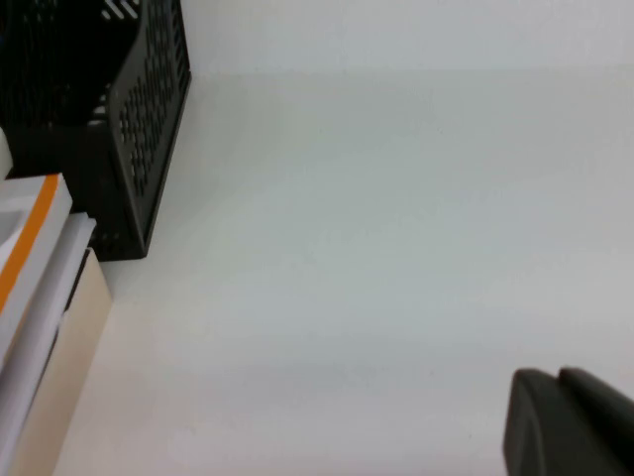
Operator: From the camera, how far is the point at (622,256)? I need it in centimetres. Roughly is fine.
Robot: 38 centimetres.
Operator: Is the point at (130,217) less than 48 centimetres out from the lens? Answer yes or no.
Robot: Yes.
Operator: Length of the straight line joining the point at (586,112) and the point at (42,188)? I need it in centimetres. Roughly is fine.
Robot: 43 centimetres.
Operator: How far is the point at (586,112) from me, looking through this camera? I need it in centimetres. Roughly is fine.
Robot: 51 centimetres.
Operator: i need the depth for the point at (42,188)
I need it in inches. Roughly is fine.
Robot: 12 inches.
